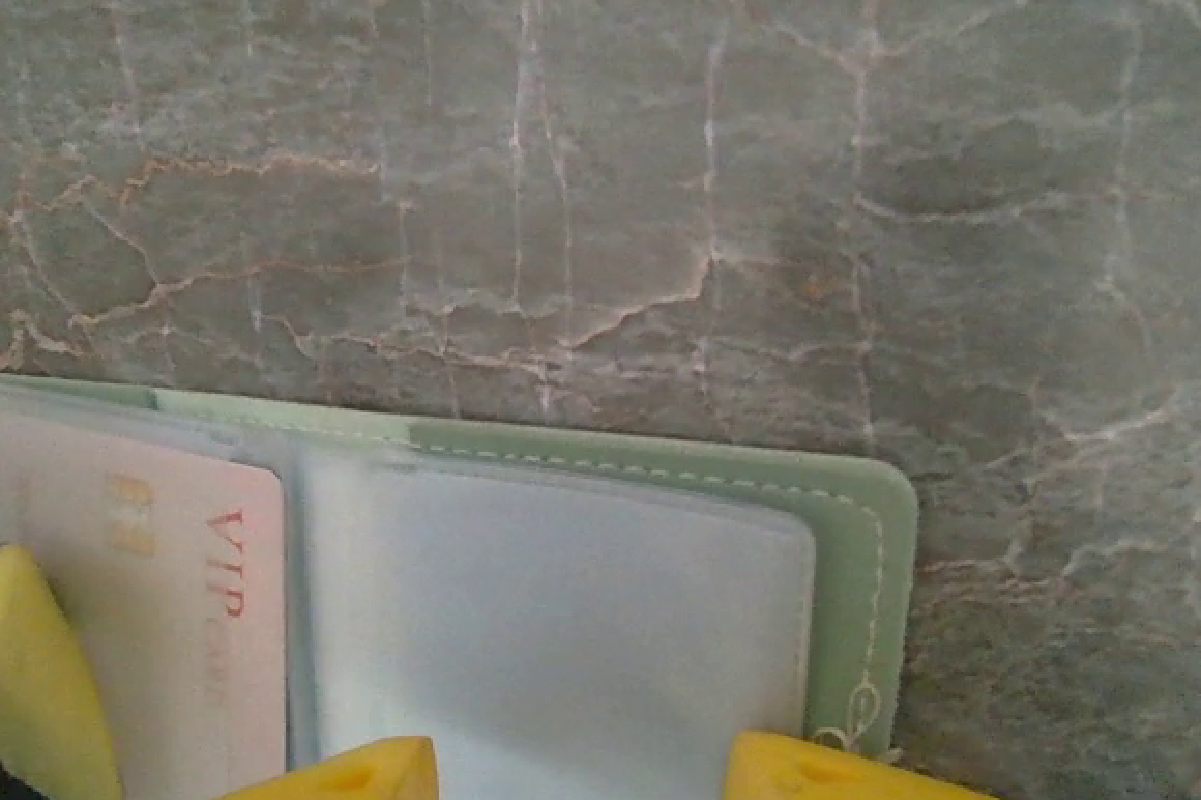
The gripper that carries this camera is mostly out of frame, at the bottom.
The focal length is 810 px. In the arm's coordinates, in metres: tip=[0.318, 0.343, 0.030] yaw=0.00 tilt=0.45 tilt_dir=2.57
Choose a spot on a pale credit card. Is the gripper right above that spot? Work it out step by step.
Pale credit card: pixel (154, 541)
Spot straight below the gripper: (609, 729)
Gap right in the picture ≈ -0.070 m
Gap up in the picture ≈ 0.017 m
Picture right, in the arm's axes = (cos(yaw), sin(yaw)) = (cos(0.00), sin(0.00)) = (1.000, 0.000)
Picture up, in the arm's axes = (-sin(yaw), cos(yaw)) = (0.000, 1.000)
Move = gap right × picture right + gap up × picture up = -0.070 × (1.000, 0.000) + 0.017 × (0.000, 1.000) = (-0.070, 0.017) m
Target = tip + move = (0.318, 0.343) + (-0.070, 0.017) = (0.248, 0.360) m
Distance to move = √((-0.070)² + 0.017²) = 0.072 m
Lined up (within 0.02 m)? 0.072 ≥ 0.02, so no
